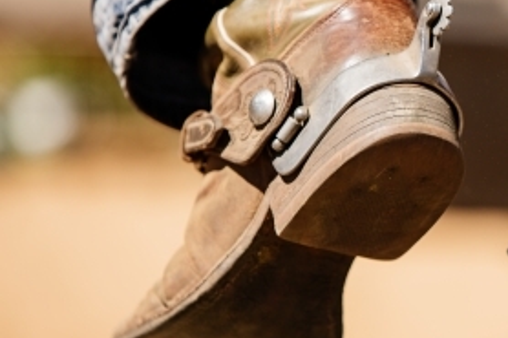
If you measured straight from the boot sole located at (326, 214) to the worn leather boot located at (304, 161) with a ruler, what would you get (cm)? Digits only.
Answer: 2.2
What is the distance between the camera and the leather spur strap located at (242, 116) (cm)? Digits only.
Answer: 79.7
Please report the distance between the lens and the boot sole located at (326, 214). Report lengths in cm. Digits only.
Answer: 76.8
